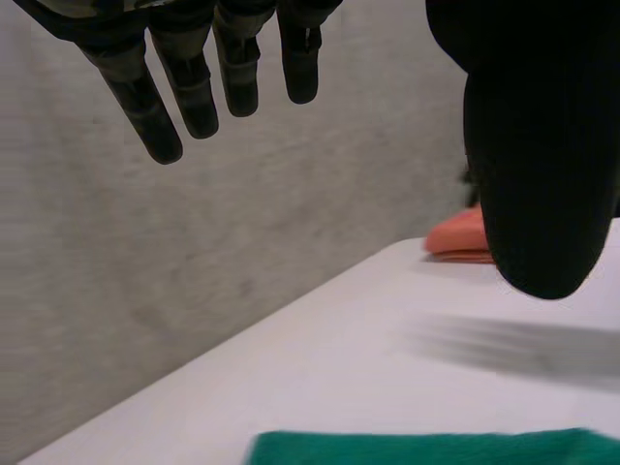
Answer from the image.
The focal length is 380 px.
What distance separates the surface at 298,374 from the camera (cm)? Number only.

47.1

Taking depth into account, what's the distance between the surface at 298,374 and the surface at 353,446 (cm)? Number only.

17.2

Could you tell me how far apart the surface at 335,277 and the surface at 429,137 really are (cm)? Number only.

54.1

